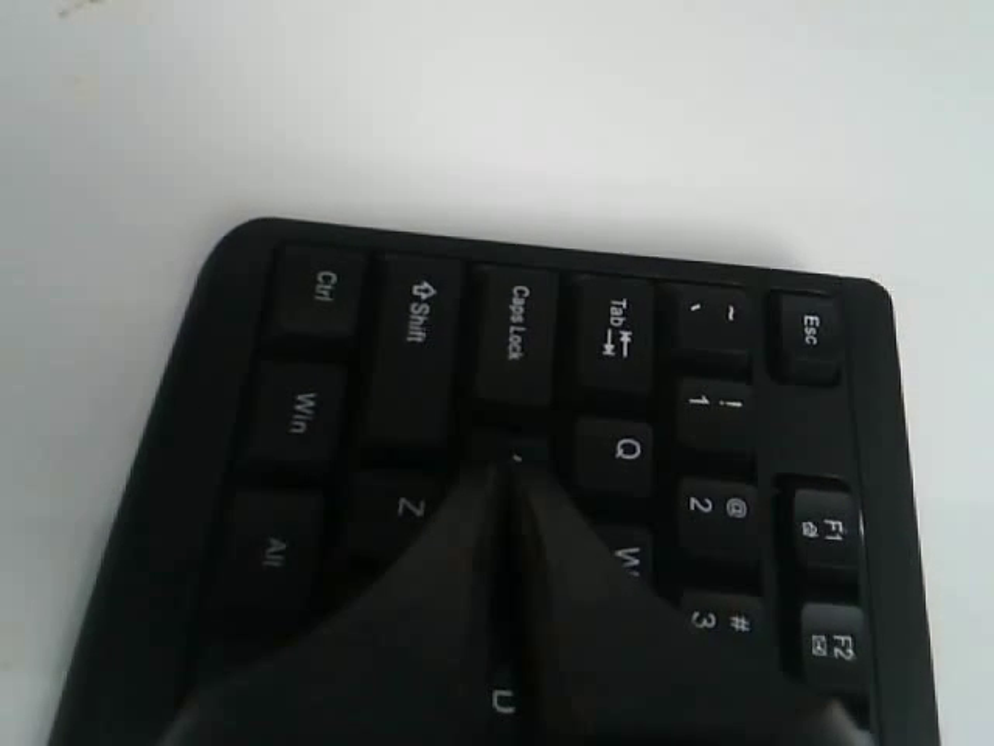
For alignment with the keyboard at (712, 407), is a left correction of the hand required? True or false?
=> false
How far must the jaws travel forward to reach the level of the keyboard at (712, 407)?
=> approx. 2.6 centimeters
